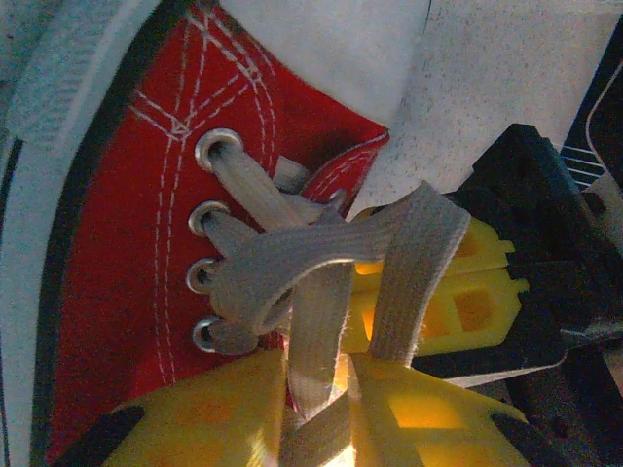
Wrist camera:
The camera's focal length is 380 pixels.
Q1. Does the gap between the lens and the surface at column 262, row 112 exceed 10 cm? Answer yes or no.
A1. no

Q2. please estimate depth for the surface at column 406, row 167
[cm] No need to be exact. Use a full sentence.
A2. Seen from the camera, the surface at column 406, row 167 lies at a depth of 22 cm.

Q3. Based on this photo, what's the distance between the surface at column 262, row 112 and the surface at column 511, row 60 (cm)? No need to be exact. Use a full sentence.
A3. Measured in 3D, the distance from the surface at column 262, row 112 to the surface at column 511, row 60 is 29 cm.

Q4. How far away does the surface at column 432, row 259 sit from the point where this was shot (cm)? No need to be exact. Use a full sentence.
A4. The depth at the surface at column 432, row 259 is 8 cm.

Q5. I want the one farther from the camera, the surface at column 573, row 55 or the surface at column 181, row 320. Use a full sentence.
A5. From the camera's viewpoint, the farther of the surface at column 573, row 55 and the surface at column 181, row 320 is the surface at column 573, row 55.

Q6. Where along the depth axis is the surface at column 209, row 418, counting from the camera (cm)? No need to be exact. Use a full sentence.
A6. The surface at column 209, row 418 sits 6 cm from the camera.

